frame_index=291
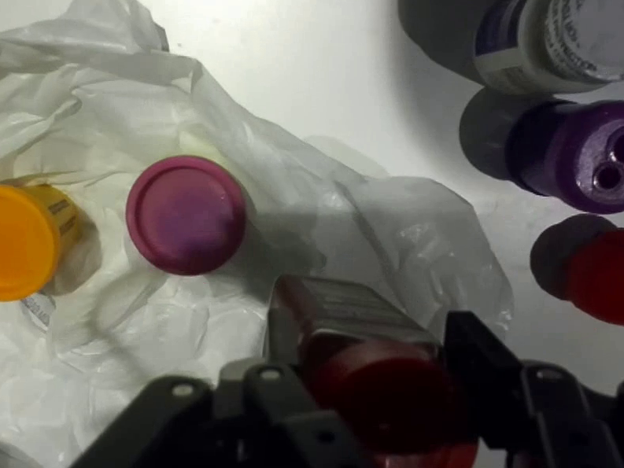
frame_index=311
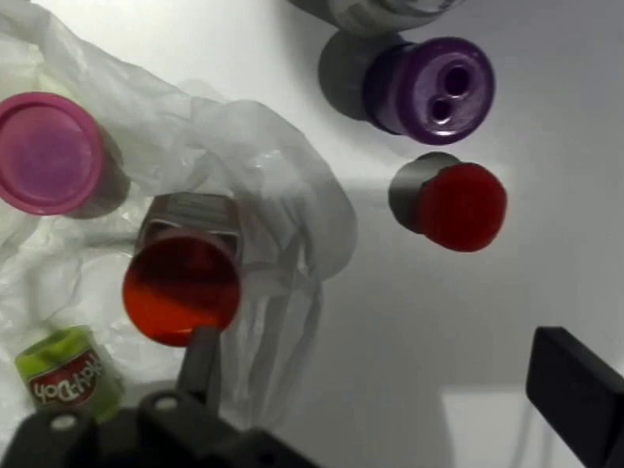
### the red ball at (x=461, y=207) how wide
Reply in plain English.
Maybe 1.7 in.

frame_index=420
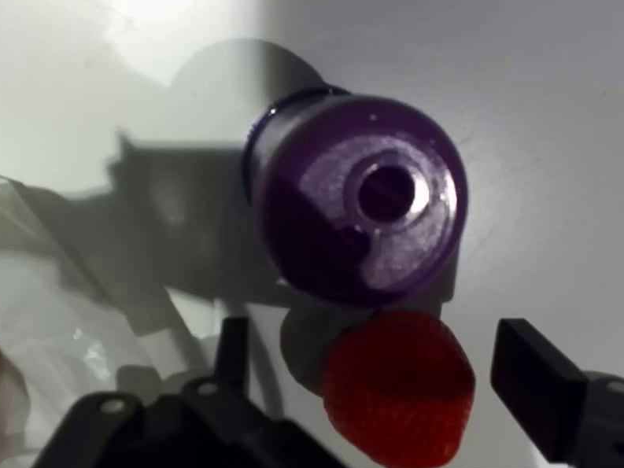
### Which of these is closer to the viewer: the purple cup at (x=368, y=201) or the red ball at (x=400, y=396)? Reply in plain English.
the purple cup

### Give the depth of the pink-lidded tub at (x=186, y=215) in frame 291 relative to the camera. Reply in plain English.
Approximately 9.7 in.

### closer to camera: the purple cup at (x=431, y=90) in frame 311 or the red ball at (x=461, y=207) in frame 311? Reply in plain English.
The purple cup is closer.

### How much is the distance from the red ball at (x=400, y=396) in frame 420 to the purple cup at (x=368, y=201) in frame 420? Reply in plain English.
~2.5 in

